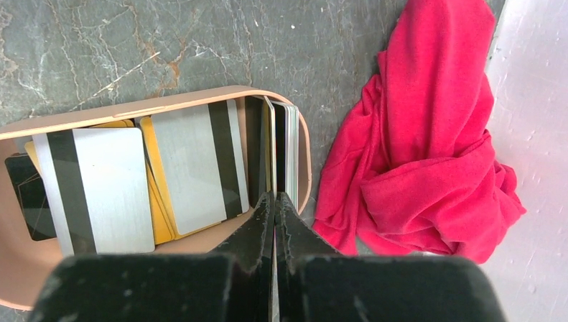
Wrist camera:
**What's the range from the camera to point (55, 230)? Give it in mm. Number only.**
180

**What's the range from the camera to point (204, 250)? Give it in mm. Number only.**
205

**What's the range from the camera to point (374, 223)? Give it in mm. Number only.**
254

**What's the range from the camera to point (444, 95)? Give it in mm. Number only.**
216

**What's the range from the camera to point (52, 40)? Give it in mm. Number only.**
165

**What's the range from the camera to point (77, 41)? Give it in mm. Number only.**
169

